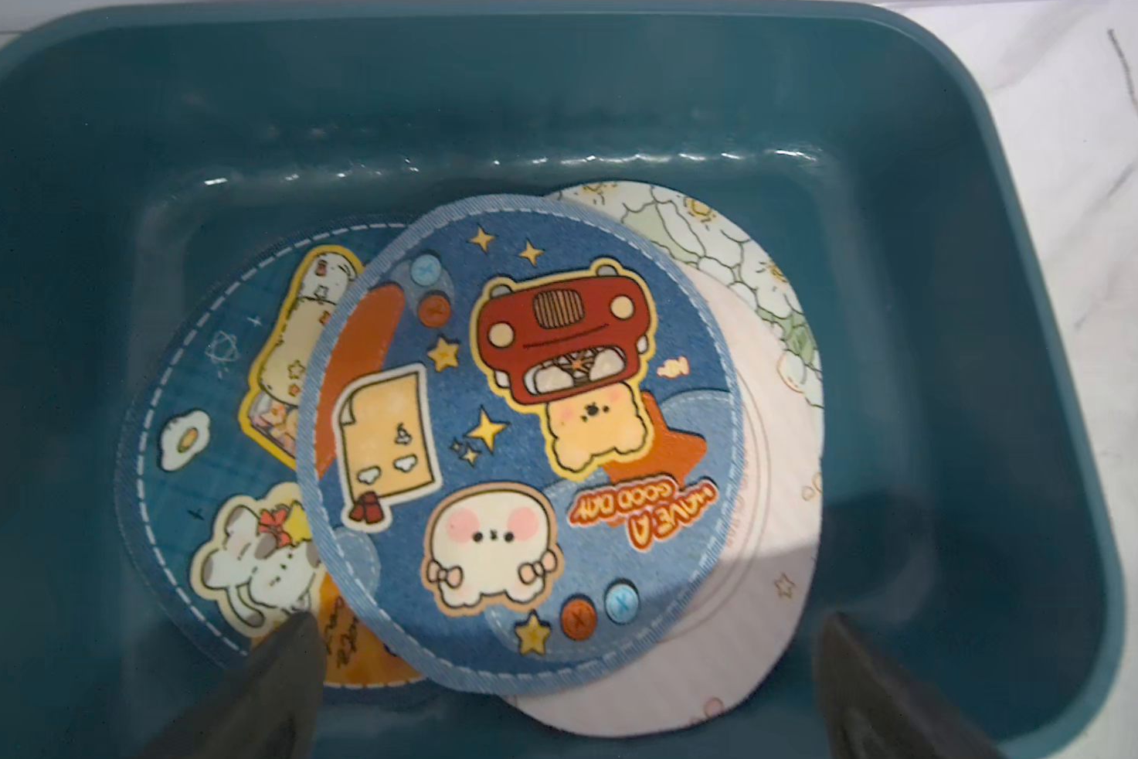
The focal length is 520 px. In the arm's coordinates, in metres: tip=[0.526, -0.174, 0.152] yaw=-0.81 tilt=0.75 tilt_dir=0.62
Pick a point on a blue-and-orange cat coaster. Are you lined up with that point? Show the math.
Blue-and-orange cat coaster: at (519, 478)
Going straight down, the gripper lands at: (544, 571)
Offset right in the picture ≈ -0.010 m
Offset up in the picture ≈ 0.032 m
Picture right, in the arm's axes = (cos(yaw), sin(yaw)) = (cos(-0.81), sin(-0.81)) = (0.689, -0.724)
Picture up, in the arm's axes = (-sin(yaw), cos(yaw)) = (0.724, 0.689)
Move = offset right × picture right + offset up × picture up = -0.010 × (0.689, -0.724) + 0.032 × (0.724, 0.689) = (0.016, 0.029) m
Goal = tip + move = (0.526, -0.174) + (0.016, 0.029) = (0.542, -0.145) m
Length of the move = √(0.016² + 0.029²) = 0.033 m
Lined up (within 0.02 m)? 0.033 ≥ 0.02, so no
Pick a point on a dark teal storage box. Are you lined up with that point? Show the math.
Dark teal storage box: at (158, 136)
Going straight down, the gripper lands at: (544, 571)
Offset right in the picture ≈ -0.147 m
Offset up in the picture ≈ 0.146 m
Picture right, in the arm's axes = (cos(yaw), sin(yaw)) = (cos(-0.81), sin(-0.81)) = (0.689, -0.724)
Picture up, in the arm's axes = (-sin(yaw), cos(yaw)) = (0.724, 0.689)
Move = offset right × picture right + offset up × picture up = -0.147 × (0.689, -0.724) + 0.146 × (0.724, 0.689) = (0.004, 0.207) m
Goal = tip + move = (0.526, -0.174) + (0.004, 0.207) = (0.530, 0.033) m
Length of the move = √(0.004² + 0.207²) = 0.207 m
Lined up (within 0.02 m)? 0.207 ≥ 0.02, so no
